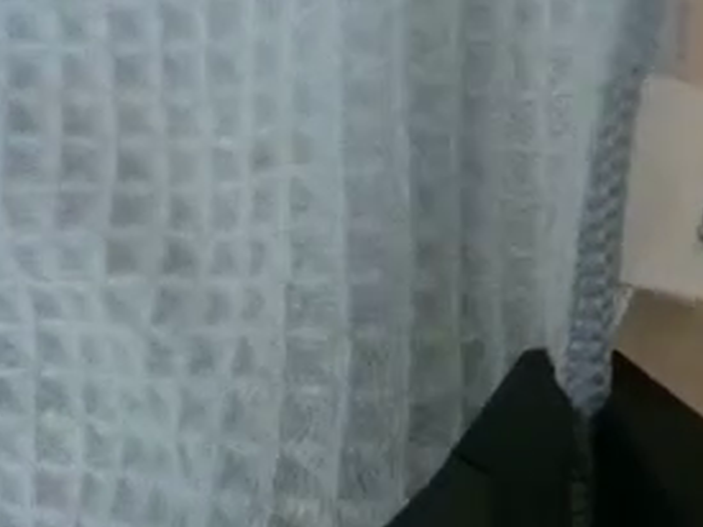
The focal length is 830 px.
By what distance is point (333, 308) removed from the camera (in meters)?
0.119

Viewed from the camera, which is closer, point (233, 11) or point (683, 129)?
point (683, 129)

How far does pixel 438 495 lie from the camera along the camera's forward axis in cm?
6.9

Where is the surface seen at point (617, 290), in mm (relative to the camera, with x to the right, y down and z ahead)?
(35, 4, 104)

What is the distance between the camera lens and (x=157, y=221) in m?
0.127

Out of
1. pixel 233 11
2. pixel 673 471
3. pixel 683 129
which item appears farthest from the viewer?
pixel 233 11

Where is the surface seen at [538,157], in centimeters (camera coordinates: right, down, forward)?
(2.5, -1.4, 11.0)

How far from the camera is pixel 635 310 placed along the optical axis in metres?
0.110

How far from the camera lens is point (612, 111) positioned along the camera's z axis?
10.6cm

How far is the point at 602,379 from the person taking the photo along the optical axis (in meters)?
0.092

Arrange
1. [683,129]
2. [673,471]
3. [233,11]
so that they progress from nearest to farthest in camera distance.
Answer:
[673,471]
[683,129]
[233,11]

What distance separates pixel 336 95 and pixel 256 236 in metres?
0.023

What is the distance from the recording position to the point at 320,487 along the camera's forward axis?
11.9 cm

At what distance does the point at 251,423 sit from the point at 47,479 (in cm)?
3.4

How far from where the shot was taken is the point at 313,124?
12.0cm

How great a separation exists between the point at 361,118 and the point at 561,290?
0.121 feet

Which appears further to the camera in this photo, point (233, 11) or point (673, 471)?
point (233, 11)

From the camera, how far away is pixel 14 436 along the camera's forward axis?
0.134 meters

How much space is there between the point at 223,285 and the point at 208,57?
0.033 metres

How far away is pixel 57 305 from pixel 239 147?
0.036 m

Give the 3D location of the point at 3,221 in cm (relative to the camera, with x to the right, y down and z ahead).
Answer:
(-5.0, -0.6, 13.3)

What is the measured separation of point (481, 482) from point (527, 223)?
1.92 inches
